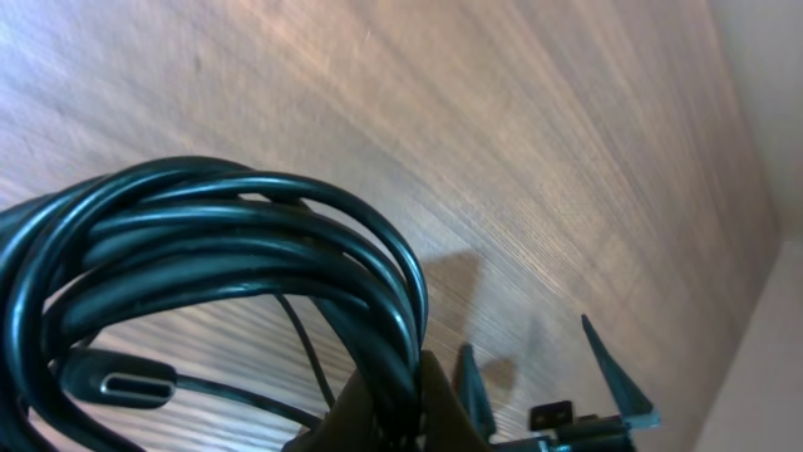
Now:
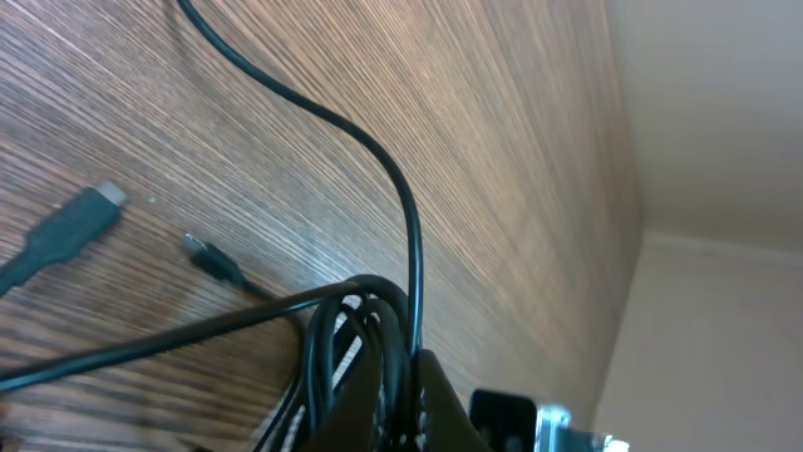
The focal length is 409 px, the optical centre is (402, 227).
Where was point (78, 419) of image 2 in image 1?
[284, 362]
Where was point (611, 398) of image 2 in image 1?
[723, 415]
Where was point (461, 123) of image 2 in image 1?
[535, 167]
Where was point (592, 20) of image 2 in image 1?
[694, 41]
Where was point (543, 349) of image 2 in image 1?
[628, 355]
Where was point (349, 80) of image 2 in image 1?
[441, 153]
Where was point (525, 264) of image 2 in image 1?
[604, 278]
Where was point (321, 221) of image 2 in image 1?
[419, 251]
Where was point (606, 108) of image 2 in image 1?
[715, 122]
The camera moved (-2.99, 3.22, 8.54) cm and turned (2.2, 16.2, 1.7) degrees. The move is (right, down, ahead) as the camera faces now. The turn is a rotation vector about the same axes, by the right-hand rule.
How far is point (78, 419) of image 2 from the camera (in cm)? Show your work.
In image 1: (284, 362)
Lens distortion: small
Without the rotation = (284, 362) rotated by (-2.2, -16.2, -1.7) degrees = (146, 405)
Parallax in x = 146 − 78 = 68 px
Pixels from centre = 146 − 402 = -256 px
Depth = (focal length × move right − pixels from centre × move ahead) / parallax = (409 × (-2.99) − (-256) × 8.54) / 68 = (-1222.91 − (-2186.24)) / 68 = 963.33 / 68 = 14.2 cm
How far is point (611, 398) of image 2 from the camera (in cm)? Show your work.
In image 1: (723, 415)
Lens distortion: small
Without the rotation = (723, 415) rotated by (-2.2, -16.2, -1.7) degrees = (575, 397)
Parallax in x = 575 − 611 = -36 px
Pixels from centre = 575 − 402 = 173 px
Depth = (focal length × move right − pixels from centre × move ahead) / parallax = (409 × (-2.99) − 173 × 8.54) / (-36) = (-1222.91 − 1477.42) / (-36) = -2700.33 / (-36) = 75.0 cm
